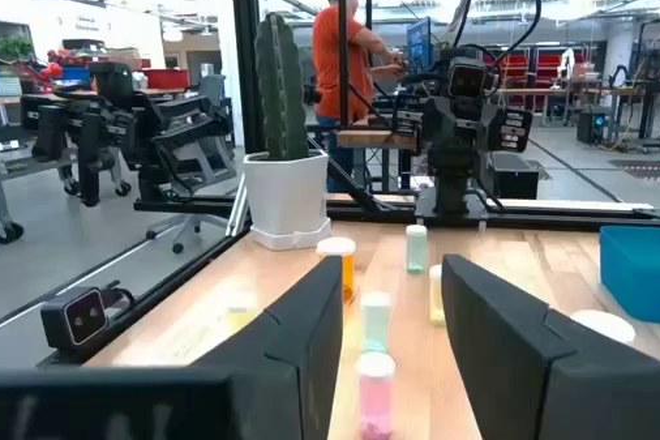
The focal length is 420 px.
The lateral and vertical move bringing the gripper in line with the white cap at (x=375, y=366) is zero centimetres to the left and fifteen centimetres down.
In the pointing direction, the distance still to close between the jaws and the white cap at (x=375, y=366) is fourteen centimetres.
